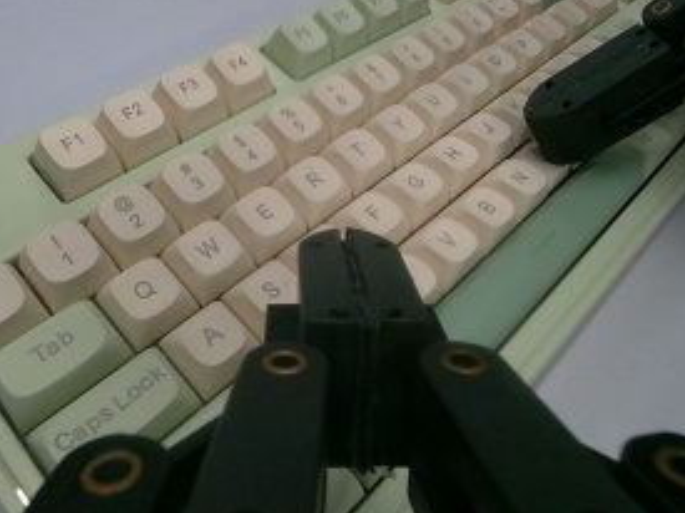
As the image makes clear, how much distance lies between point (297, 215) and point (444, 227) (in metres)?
0.041

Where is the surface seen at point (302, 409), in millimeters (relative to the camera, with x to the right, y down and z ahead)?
(-5, 17, 60)

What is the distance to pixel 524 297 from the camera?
148mm

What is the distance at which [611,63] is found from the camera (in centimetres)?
16.5

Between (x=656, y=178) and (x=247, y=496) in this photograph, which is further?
(x=656, y=178)

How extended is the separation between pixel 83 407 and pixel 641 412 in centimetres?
15.1

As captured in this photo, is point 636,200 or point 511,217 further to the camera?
point 636,200

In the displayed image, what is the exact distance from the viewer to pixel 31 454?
0.105 meters

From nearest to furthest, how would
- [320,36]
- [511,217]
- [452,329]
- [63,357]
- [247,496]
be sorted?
[247,496], [63,357], [452,329], [511,217], [320,36]

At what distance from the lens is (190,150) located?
154mm

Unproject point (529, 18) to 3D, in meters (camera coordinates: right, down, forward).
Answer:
(0.076, -0.098, 0.229)

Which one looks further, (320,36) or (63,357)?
(320,36)

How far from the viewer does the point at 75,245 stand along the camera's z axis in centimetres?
12.2

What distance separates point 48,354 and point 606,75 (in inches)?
6.50

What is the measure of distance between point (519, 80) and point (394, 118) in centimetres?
6.5

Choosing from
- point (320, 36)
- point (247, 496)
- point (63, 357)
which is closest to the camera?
point (247, 496)

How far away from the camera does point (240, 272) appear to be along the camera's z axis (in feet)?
0.443

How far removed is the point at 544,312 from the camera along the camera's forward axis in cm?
15.1

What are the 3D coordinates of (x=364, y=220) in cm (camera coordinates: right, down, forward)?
(0.6, -1.0, 14.8)

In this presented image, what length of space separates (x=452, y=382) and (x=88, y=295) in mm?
92

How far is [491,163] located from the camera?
177 mm

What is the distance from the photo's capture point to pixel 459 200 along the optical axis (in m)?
0.163
